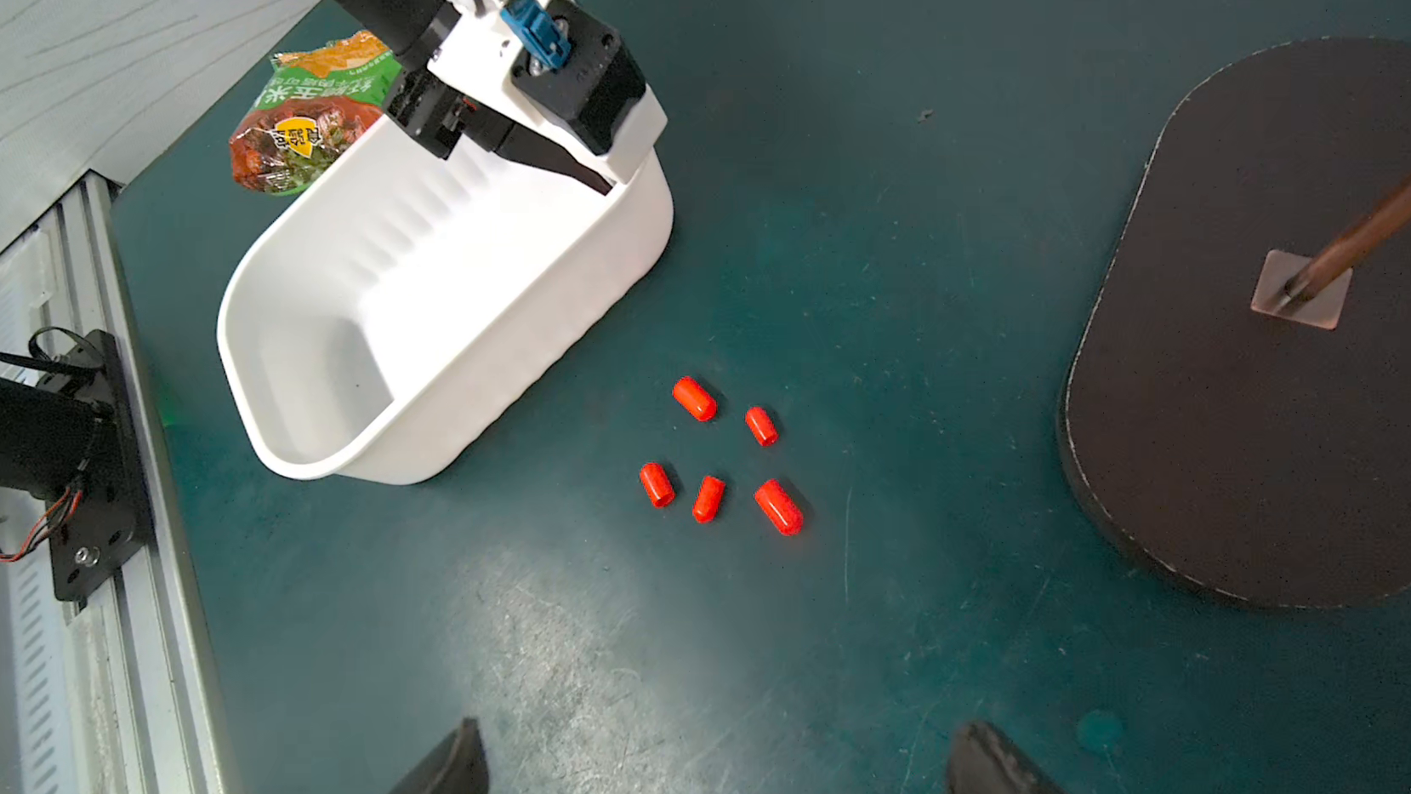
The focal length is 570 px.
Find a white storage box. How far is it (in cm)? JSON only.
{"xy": [429, 278], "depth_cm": 38.2}
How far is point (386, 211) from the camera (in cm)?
36.0
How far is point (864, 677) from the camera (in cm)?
23.5
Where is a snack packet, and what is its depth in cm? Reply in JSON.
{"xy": [315, 108], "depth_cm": 38.8}
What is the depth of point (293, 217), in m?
0.336
